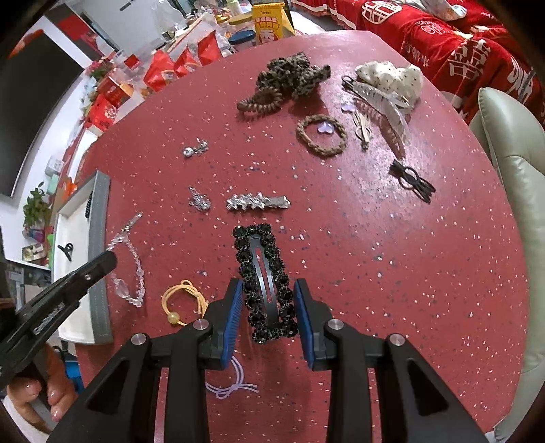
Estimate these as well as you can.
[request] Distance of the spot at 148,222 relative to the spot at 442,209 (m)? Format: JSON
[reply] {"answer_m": 0.342}
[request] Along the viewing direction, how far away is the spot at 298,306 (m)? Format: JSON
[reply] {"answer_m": 0.095}
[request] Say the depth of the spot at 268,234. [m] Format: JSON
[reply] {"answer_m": 0.139}
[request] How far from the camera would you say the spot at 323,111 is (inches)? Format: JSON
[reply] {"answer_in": 8.5}
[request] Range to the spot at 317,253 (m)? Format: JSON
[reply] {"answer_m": 0.179}
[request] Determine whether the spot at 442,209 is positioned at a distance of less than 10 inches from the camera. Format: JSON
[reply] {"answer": true}
